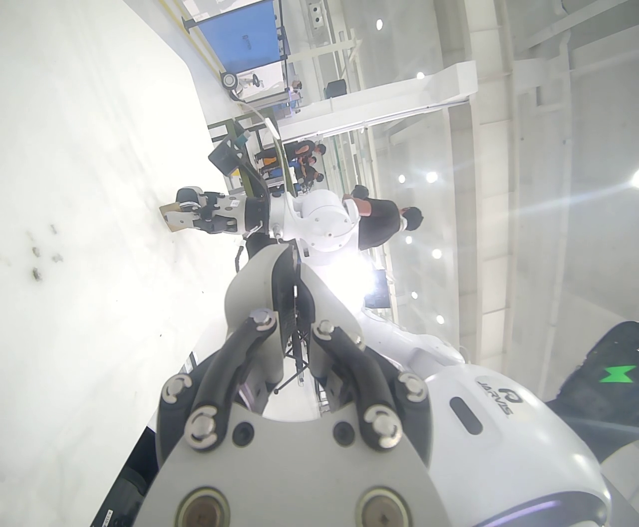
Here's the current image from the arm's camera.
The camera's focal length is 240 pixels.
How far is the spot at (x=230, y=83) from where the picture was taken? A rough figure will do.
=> ~12 ft
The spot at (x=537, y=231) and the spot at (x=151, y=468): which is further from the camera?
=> The spot at (x=537, y=231)
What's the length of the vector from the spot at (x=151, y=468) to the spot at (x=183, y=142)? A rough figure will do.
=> ~3 ft
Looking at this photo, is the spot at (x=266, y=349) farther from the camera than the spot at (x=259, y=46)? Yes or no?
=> No
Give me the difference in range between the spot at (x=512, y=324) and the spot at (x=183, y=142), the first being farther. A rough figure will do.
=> ~10 ft
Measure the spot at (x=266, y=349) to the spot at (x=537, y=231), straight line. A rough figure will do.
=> ~14 ft
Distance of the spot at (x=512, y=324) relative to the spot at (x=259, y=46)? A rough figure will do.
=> ~19 ft
